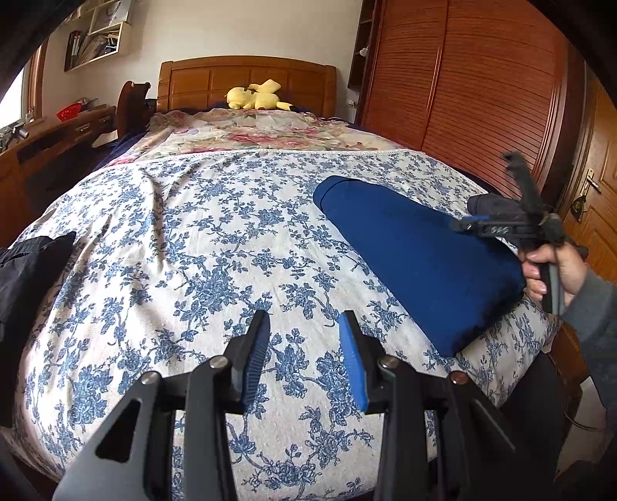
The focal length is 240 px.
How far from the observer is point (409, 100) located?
3.583 ft

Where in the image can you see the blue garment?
(416, 258)

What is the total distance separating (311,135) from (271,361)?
3.834ft

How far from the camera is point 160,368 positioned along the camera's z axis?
0.157 metres

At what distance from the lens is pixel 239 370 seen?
7.3 centimetres

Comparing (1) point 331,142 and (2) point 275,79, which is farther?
(2) point 275,79

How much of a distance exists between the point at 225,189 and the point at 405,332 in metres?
0.445

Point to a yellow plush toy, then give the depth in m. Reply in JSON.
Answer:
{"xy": [257, 98], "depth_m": 1.397}

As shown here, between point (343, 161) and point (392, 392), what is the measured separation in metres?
0.780

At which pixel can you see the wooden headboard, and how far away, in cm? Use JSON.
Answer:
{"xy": [246, 77], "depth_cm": 141.2}

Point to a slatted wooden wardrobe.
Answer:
(482, 96)

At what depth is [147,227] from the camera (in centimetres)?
33.0

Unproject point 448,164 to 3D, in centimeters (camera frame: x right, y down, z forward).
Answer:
(70.5, -45.2, 95.5)

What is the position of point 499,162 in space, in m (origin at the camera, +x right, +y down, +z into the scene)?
(0.808, -0.391, 0.682)

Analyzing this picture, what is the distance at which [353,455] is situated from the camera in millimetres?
127

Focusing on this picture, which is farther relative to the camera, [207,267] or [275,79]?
[275,79]

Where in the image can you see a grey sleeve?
[594, 308]

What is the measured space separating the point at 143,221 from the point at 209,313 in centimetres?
25.8

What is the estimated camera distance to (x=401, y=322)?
0.785 feet

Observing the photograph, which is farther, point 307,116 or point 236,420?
point 307,116

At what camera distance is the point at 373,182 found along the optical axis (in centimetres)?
62.8

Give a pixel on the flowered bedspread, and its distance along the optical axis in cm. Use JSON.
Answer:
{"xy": [185, 246], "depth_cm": 31.2}

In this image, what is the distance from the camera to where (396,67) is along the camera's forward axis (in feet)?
3.623
